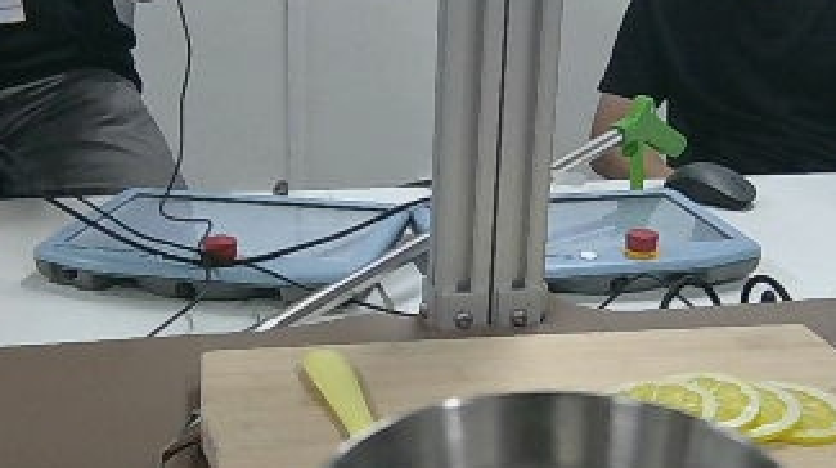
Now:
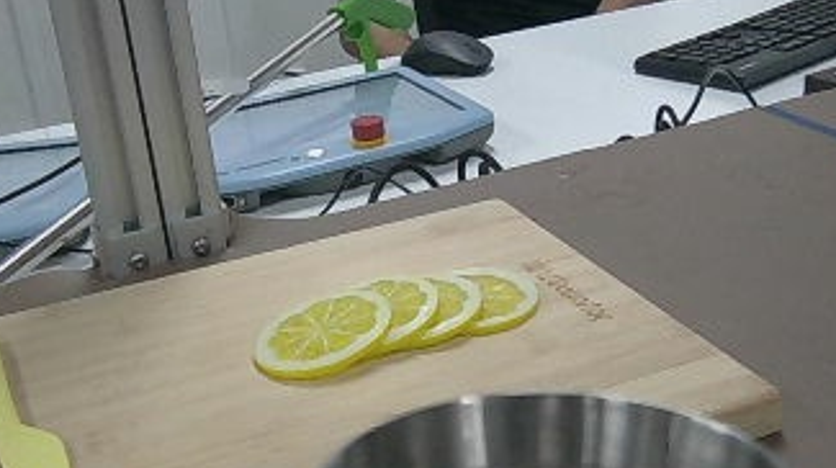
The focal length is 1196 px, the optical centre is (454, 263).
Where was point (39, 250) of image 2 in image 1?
[332, 298]
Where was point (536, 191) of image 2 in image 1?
[835, 324]
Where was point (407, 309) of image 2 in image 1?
[731, 407]
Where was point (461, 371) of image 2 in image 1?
out of view
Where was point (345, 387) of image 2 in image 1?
hidden
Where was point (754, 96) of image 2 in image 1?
out of view
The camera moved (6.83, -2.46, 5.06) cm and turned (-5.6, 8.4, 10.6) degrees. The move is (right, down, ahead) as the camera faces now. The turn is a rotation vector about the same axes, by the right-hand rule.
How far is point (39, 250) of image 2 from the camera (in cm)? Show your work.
Same point in image 1: (332, 298)
Lens distortion: small
With the camera's turn undone = (332, 298) rotated by (5.6, -8.4, -10.6) degrees = (149, 220)
Parallax in x = 149 - 39 = 110 px
Pixels from centre = 149 - 454 = -305 px
Depth = (focal length * move right - pixels from centre * move ahead) / parallax = (1196 * 6.83 - (-305) * 5.06) / 110 = (8168.68 - (-1543.3)) / 110 = 9711.98 / 110 = 88.3 cm
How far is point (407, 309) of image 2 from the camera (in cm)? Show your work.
Same point in image 1: (731, 407)
Lens distortion: small
With the camera's turn undone = (731, 407) rotated by (5.6, -8.4, -10.6) degrees = (561, 252)
Parallax in x = 561 - 407 = 154 px
Pixels from centre = 561 - 454 = 107 px
Depth = (focal length * move right - pixels from centre * move ahead) / parallax = (1196 * 6.83 - 107 * 5.06) / 154 = (8168.68 - 541.42) / 154 = 7627.26 / 154 = 49.5 cm
